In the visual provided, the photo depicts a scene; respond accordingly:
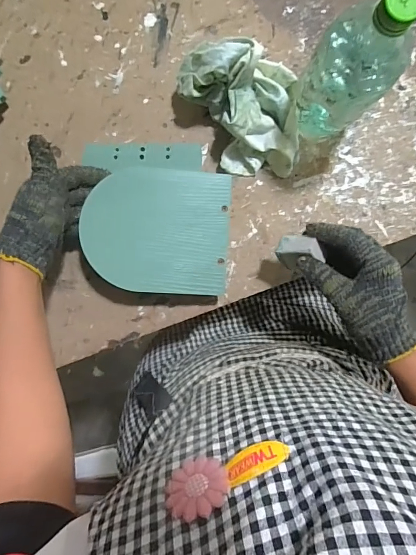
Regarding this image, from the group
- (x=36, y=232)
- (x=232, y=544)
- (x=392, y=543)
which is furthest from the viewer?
(x=36, y=232)

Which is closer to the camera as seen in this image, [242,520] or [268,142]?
[242,520]

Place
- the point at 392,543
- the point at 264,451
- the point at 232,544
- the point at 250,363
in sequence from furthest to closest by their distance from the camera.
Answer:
the point at 250,363 → the point at 264,451 → the point at 232,544 → the point at 392,543

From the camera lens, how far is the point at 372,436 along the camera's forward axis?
236 mm

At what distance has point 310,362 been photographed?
42.5 centimetres

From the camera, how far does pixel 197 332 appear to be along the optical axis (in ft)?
1.887

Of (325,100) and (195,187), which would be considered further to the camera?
(195,187)

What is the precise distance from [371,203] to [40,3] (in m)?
0.490

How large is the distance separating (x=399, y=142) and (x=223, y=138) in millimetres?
228

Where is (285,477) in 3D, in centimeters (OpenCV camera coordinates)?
(4.4, 11.4, 21.4)

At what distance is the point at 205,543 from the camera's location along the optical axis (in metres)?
0.198

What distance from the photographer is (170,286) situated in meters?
0.467

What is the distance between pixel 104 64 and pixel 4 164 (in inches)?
7.16

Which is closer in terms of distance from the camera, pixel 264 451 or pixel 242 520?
pixel 242 520

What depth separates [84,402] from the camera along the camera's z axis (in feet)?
4.631

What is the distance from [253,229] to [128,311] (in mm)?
196

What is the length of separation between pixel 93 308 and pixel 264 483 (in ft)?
1.136

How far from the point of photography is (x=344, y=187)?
1.601 ft

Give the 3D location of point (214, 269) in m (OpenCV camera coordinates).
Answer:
(0.008, -0.009, 0.466)

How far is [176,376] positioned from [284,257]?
0.647ft

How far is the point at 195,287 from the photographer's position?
0.470 metres

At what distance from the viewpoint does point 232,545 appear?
0.190 metres

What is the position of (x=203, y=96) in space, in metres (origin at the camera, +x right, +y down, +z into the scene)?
(-0.005, -0.215, 0.446)
